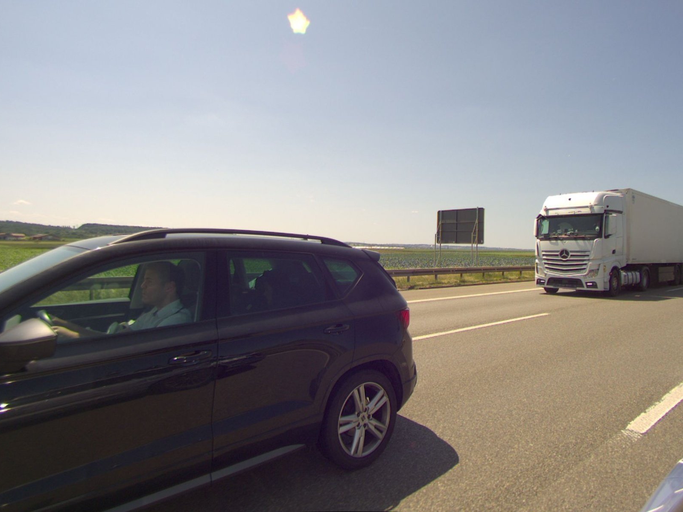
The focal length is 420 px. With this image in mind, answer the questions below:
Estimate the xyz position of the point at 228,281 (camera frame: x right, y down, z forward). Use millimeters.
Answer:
(-648, 143, 2456)

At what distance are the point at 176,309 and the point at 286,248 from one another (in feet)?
4.80

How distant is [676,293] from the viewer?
15.8 m

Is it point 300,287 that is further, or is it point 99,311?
point 300,287

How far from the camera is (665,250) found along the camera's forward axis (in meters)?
18.8

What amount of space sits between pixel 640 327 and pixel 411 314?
4.65 meters

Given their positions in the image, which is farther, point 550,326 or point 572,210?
point 572,210

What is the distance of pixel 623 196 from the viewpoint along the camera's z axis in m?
15.6

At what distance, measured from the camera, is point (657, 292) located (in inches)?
637

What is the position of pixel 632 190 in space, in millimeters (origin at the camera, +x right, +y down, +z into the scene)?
(11411, -2460, 16260)

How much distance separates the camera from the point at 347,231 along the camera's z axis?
11.0 ft

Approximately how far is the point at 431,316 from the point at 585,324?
3168mm

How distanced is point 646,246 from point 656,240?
151 cm

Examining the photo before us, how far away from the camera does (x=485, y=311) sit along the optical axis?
10.7 m

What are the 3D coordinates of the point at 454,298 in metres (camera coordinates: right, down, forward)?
(3.72, 1.32, 13.76)

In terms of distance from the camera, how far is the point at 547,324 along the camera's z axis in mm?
8635

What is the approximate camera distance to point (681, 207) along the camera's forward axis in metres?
20.8

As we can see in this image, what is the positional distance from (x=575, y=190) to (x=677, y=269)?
955 centimetres

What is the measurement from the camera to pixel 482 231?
78.5ft

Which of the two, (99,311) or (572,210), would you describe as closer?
(99,311)

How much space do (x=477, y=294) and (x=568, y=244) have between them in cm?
400

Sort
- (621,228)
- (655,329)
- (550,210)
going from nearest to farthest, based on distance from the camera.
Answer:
1. (655,329)
2. (621,228)
3. (550,210)

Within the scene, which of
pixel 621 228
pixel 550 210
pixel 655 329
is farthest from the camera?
pixel 550 210
